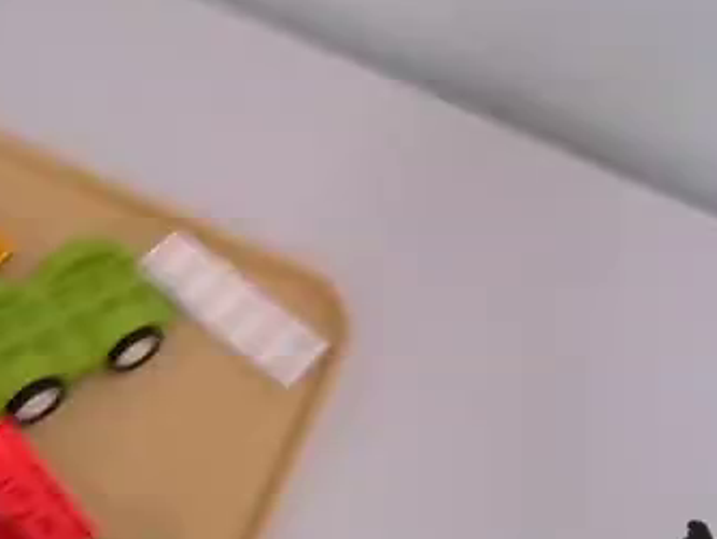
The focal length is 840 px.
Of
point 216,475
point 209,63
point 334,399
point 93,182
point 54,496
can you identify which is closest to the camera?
point 54,496

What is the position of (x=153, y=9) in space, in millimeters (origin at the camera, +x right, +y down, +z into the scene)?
(-130, -164, 525)

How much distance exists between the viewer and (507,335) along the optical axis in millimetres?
438

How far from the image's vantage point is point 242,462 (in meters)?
0.358

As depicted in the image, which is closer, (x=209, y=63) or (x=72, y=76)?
(x=72, y=76)

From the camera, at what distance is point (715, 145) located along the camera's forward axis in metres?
0.527

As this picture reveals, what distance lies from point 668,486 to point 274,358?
0.637ft

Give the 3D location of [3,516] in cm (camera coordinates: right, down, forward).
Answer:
(-13.6, 9.5, 30.7)

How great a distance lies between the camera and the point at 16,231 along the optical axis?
399 millimetres

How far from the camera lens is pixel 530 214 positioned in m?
0.494

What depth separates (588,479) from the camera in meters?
0.399

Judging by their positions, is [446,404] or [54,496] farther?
[446,404]

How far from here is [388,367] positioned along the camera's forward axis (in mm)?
409

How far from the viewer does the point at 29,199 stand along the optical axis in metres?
0.412

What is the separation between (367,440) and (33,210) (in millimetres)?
200

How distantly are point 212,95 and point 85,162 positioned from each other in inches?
3.58

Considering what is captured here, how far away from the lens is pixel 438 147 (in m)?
0.509

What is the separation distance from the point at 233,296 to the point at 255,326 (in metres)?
0.019

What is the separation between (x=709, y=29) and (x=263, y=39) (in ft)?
0.834

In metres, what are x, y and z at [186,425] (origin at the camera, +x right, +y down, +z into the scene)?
(-0.076, 0.068, 0.362)

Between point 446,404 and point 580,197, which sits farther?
point 580,197

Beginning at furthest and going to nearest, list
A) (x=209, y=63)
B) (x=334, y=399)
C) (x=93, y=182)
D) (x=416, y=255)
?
(x=209, y=63)
(x=416, y=255)
(x=93, y=182)
(x=334, y=399)

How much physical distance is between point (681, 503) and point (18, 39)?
1.427 feet
